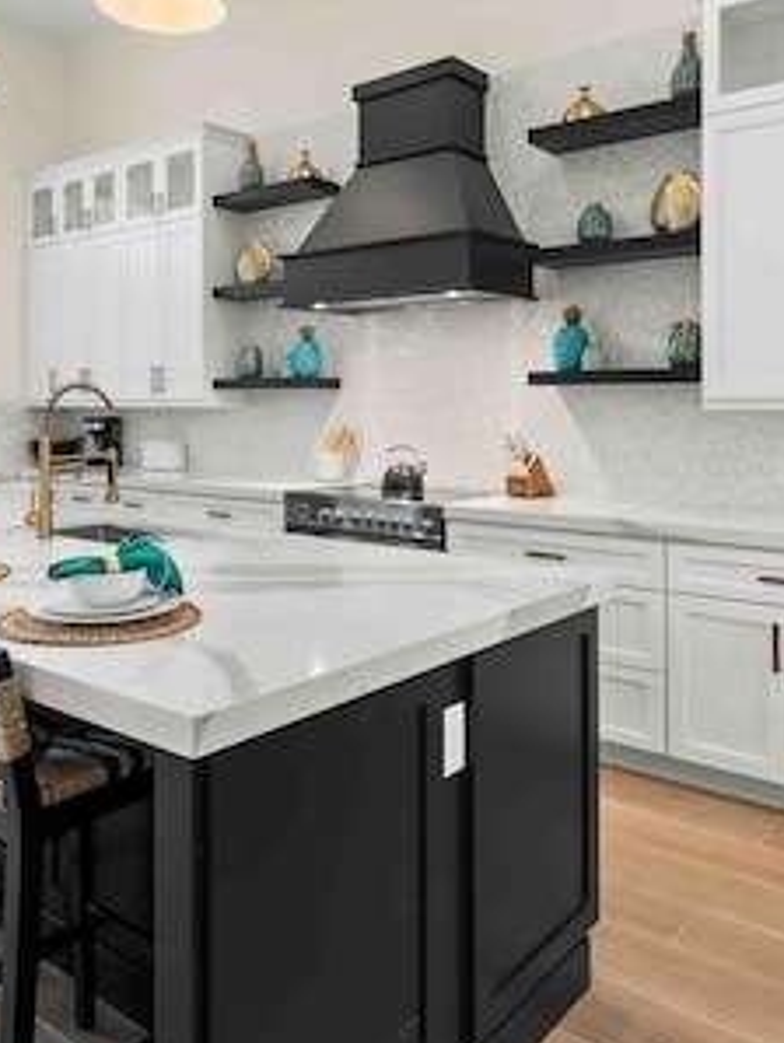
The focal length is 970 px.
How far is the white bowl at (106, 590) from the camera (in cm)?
170.4
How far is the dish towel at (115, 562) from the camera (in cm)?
178.4
